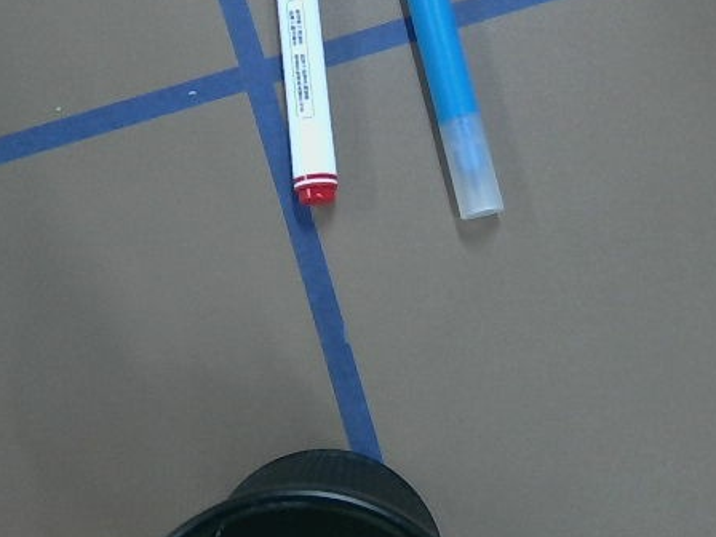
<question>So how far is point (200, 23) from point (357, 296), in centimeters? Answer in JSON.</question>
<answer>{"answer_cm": 11.9}</answer>
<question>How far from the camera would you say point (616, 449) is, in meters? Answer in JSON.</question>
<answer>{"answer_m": 0.260}</answer>
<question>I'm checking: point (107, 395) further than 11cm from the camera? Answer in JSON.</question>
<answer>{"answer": true}</answer>
